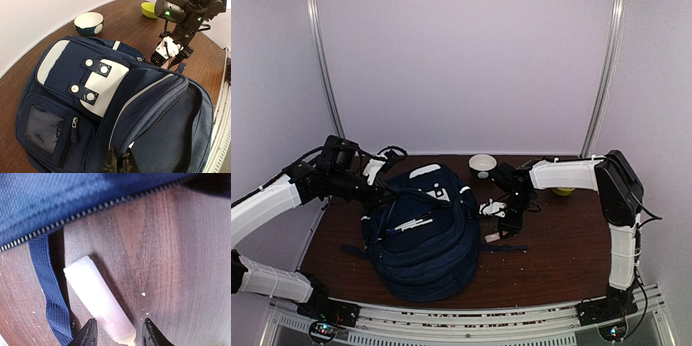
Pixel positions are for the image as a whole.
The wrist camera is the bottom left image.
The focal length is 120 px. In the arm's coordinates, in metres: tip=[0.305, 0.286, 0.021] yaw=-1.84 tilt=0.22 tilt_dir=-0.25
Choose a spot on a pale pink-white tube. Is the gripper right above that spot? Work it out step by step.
Pale pink-white tube: at (97, 299)
Where the gripper would land: (119, 324)
Gap right in the picture ≈ -0.016 m
Gap up in the picture ≈ 0.027 m
Picture right, in the arm's axes = (cos(yaw), sin(yaw)) = (cos(-1.84), sin(-1.84)) = (-0.266, -0.964)
Picture up, in the arm's axes = (-sin(yaw), cos(yaw)) = (0.964, -0.266)
Move = gap right · picture right + gap up · picture up = -0.016 · (-0.266, -0.964) + 0.027 · (0.964, -0.266) = (0.030, 0.008) m
Target = tip + move = (0.305, 0.286) + (0.030, 0.008) = (0.335, 0.294) m
Distance to move = √(0.030² + 0.008²) = 0.031 m
Lined up (within 0.02 m)? 0.031 ≥ 0.02, so no
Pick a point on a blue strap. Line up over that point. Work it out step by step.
Blue strap: at (49, 292)
Where the gripper would land: (119, 324)
Gap right in the picture ≈ -0.063 m
Gap up in the picture ≈ 0.025 m
Picture right, in the arm's axes = (cos(yaw), sin(yaw)) = (cos(-1.84), sin(-1.84)) = (-0.266, -0.964)
Picture up, in the arm's axes = (-sin(yaw), cos(yaw)) = (0.964, -0.266)
Move = gap right · picture right + gap up · picture up = -0.063 · (-0.266, -0.964) + 0.025 · (0.964, -0.266) = (0.041, 0.054) m
Target = tip + move = (0.305, 0.286) + (0.041, 0.054) = (0.346, 0.340) m
Distance to move = √(0.041² + 0.054²) = 0.068 m
Lined up already (within 0.02 m)? 0.068 ≥ 0.02, so no
